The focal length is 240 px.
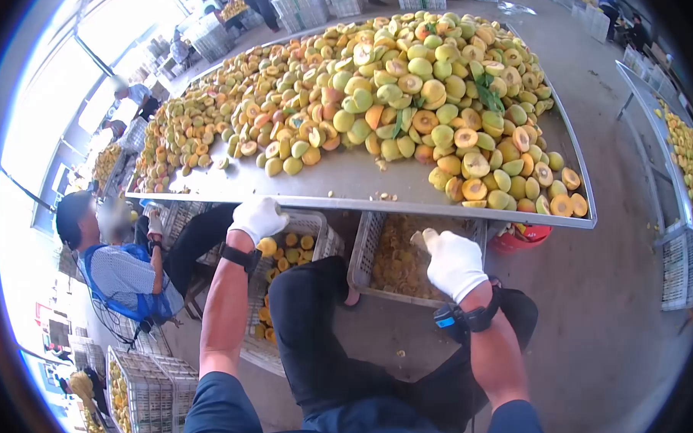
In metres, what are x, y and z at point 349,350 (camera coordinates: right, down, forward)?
(0.009, 0.477, 0.742)

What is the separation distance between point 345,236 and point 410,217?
28.2 centimetres

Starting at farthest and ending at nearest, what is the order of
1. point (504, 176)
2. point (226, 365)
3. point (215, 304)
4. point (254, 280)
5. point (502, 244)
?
point (254, 280) → point (502, 244) → point (504, 176) → point (215, 304) → point (226, 365)

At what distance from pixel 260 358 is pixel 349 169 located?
2.166ft

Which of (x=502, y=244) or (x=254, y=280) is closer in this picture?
(x=502, y=244)

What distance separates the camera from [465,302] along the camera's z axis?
0.922ft

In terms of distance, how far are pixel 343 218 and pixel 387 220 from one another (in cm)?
19.7

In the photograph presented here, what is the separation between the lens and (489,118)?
1.479 ft

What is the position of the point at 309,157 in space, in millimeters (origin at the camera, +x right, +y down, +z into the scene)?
(-103, -162, 632)

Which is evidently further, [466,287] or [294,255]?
[294,255]

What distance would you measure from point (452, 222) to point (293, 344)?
2.276 ft

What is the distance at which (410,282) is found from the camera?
72.1 cm

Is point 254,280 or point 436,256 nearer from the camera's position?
point 436,256

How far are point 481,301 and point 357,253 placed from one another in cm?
40.5

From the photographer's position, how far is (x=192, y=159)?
811mm

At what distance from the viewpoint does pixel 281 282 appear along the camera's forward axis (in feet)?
1.462

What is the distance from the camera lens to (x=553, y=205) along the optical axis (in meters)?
0.372

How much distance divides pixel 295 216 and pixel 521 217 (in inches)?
25.74

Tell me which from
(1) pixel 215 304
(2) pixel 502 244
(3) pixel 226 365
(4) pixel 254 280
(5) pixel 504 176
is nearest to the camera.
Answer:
(3) pixel 226 365

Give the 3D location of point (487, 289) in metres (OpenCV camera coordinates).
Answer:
(0.197, 0.102, 0.276)

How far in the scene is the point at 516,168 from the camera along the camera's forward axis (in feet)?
1.385

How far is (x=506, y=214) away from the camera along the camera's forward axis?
0.389 m

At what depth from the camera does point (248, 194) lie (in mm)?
690
